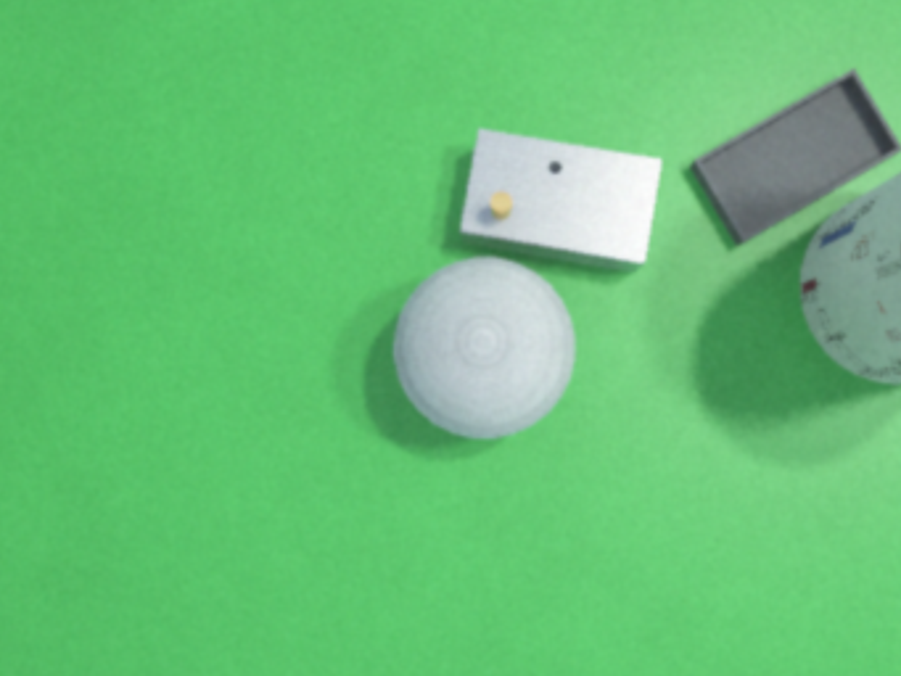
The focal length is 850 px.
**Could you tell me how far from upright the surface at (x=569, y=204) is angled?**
90°

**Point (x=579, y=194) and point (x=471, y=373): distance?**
92 mm

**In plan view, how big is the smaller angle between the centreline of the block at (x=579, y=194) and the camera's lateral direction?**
10°

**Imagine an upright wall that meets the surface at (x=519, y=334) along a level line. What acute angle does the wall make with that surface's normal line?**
23°

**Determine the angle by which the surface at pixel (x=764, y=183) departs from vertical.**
90°

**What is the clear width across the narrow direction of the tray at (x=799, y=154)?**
35 mm

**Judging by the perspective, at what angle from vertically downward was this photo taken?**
6°

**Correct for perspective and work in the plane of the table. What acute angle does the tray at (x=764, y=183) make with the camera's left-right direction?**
30°

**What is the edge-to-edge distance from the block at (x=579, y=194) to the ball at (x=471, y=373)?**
12 mm

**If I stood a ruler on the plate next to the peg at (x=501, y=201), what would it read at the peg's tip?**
13 mm

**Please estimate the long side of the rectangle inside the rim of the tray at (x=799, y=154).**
71 mm

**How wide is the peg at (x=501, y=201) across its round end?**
8 mm

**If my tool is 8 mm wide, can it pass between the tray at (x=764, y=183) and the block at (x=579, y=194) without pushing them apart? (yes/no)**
yes

